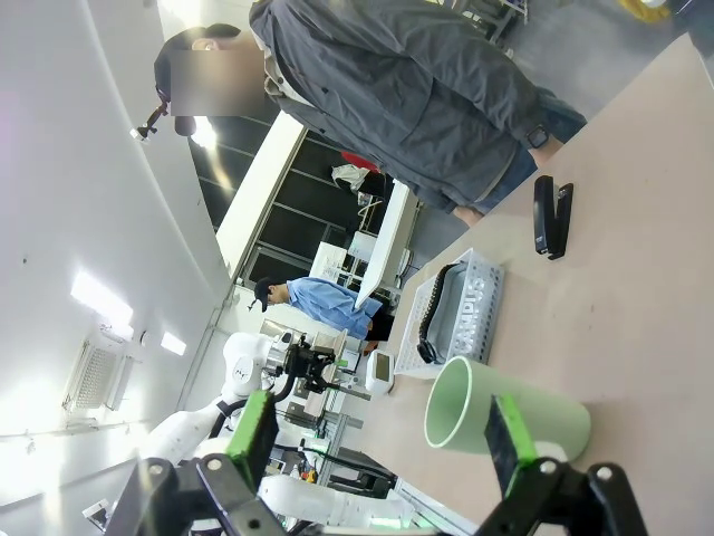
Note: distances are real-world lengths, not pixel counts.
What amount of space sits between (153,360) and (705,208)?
4328 mm

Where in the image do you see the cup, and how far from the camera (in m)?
(471,407), 0.311 m

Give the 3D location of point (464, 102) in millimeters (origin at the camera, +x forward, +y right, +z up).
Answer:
(755, 218, 356)

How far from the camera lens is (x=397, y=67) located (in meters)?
0.73

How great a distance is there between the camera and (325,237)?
6265 millimetres

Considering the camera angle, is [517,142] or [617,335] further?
[517,142]

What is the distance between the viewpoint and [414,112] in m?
0.76

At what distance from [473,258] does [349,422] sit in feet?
6.97

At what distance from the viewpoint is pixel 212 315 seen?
5.35 meters

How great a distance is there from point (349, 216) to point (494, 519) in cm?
645.6

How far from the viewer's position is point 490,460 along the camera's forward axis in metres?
0.50

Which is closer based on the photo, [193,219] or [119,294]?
[119,294]

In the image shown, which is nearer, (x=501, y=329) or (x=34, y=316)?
(x=501, y=329)

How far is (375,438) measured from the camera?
1071 millimetres

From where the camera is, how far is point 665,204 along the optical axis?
0.33 m

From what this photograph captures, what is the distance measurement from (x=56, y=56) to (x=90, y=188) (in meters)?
0.89

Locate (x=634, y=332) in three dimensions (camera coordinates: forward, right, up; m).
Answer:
(0.333, 0.273, -0.054)

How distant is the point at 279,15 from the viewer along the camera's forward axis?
27.47 inches
